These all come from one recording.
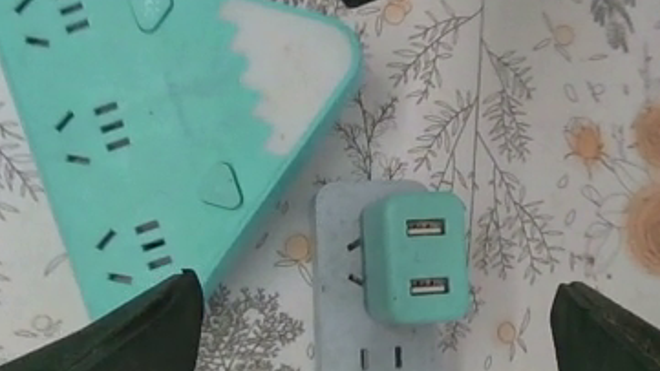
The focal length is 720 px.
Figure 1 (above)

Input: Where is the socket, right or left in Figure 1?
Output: left
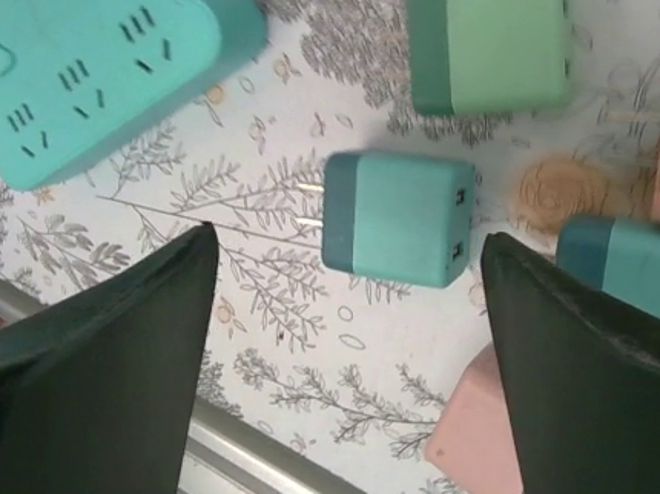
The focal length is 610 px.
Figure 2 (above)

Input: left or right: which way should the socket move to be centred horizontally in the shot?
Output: right
